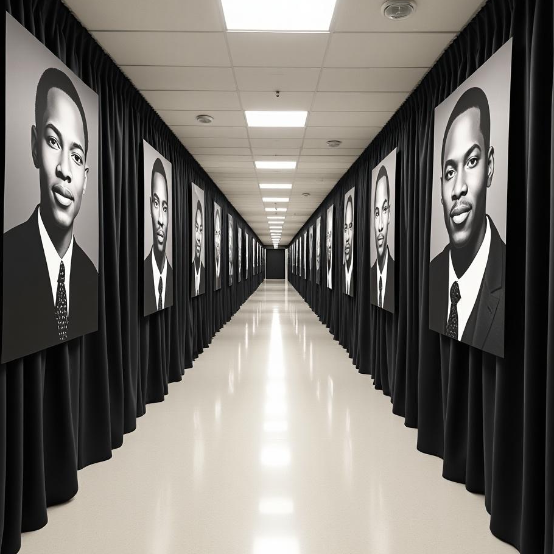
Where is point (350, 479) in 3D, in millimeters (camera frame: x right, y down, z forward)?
(494, 1351, 3339)

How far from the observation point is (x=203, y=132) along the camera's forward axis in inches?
238

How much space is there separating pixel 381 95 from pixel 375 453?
10.5ft

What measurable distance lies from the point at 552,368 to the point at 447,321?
52.0 inches

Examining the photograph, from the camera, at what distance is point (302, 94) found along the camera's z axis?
458cm

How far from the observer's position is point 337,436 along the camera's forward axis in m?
4.18

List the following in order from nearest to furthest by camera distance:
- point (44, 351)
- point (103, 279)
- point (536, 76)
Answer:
point (536, 76), point (44, 351), point (103, 279)

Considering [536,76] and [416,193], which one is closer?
[536,76]

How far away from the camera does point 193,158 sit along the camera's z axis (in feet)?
25.1

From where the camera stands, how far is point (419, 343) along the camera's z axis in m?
4.17

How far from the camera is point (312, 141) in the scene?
6.41 meters

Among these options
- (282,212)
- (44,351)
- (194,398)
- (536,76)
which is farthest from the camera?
(282,212)

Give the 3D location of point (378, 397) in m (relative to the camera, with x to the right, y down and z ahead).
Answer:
(1.12, 1.33, 5.53)

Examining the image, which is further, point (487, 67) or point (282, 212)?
point (282, 212)

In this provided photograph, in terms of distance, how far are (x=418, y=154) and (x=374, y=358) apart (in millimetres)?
2694

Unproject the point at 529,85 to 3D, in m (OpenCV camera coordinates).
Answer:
(1.26, -0.95, 2.46)

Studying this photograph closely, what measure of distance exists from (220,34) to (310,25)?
62 cm

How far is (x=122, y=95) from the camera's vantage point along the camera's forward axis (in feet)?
14.0

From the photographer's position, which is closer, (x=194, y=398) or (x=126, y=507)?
(x=126, y=507)

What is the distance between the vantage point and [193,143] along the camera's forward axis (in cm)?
667

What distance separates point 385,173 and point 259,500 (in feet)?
12.6

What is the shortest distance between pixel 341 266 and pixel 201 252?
2718 mm

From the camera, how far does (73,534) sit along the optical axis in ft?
8.62
